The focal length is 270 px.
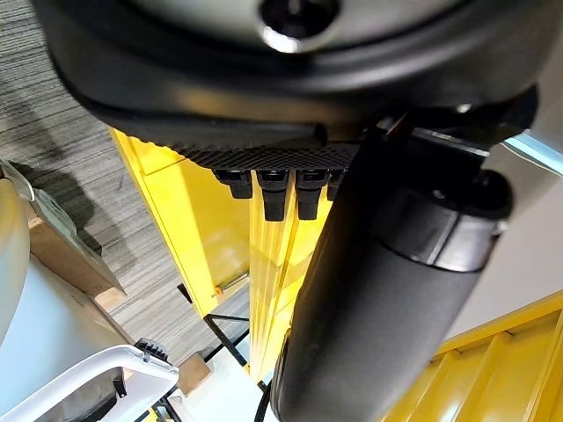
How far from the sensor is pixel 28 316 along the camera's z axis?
0.386 meters

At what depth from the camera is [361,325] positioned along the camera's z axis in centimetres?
7.2

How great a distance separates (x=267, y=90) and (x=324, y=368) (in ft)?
0.259

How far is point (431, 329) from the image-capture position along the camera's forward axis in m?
0.072

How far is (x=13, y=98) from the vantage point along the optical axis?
0.493 m

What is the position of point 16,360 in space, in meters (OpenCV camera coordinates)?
(-0.373, 0.185, 0.346)

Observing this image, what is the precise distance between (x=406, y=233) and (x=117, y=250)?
105.9 centimetres

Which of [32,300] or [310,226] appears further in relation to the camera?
[32,300]

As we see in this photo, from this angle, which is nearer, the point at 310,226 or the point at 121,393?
the point at 310,226

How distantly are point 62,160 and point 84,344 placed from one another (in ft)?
1.574

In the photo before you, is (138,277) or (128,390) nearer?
(128,390)

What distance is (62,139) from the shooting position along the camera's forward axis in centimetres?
59.5

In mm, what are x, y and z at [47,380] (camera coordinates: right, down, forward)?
(-316, 203, 334)

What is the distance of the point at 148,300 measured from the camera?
4.013ft

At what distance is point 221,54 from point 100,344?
468 mm

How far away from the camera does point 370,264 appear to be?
0.213 ft

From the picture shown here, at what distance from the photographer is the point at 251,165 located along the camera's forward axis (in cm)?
8.3

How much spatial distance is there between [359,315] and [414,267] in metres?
0.020

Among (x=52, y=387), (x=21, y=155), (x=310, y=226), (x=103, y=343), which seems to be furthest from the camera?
(x=21, y=155)

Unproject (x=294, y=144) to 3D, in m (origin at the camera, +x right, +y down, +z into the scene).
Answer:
(0.000, -0.020, 0.067)

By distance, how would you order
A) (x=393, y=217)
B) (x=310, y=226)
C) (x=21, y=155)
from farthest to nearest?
(x=21, y=155) > (x=310, y=226) > (x=393, y=217)

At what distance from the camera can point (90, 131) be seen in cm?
62.7
